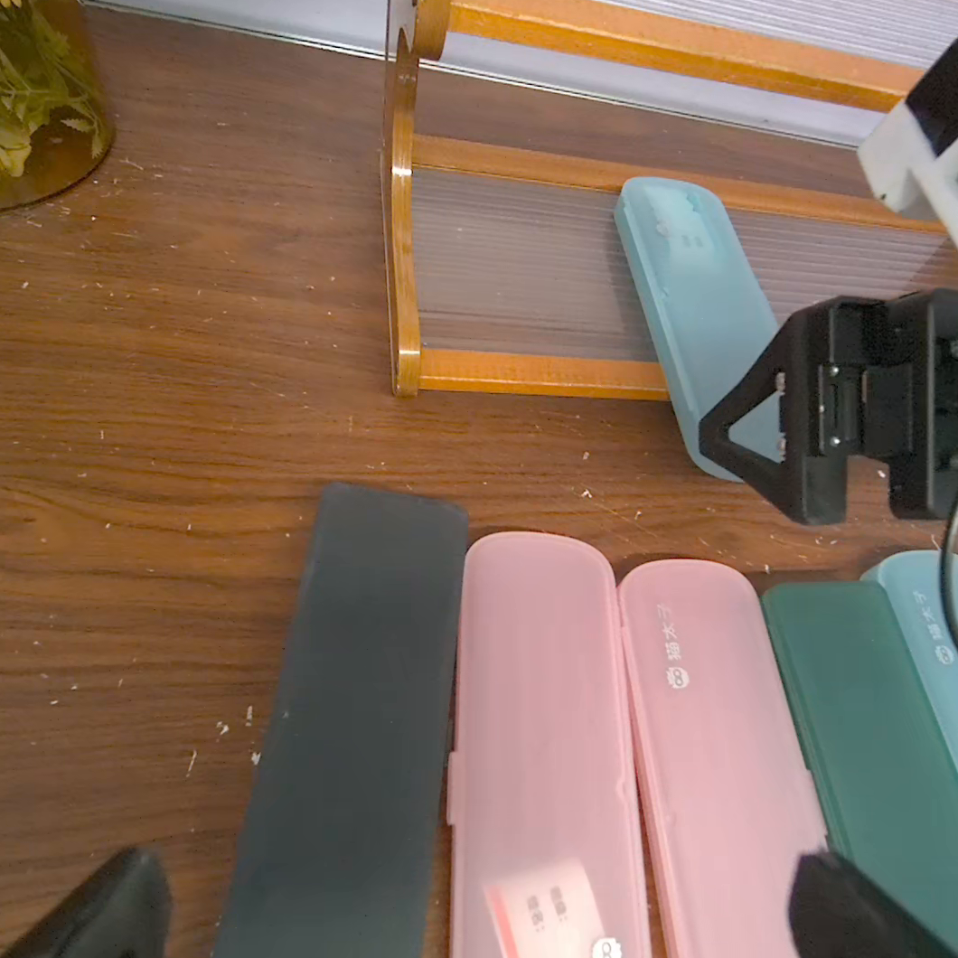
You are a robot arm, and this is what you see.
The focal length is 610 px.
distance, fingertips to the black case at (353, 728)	14.6 centimeters
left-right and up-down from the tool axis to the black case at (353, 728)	5.4 centimeters to the left and 8.2 centimeters down
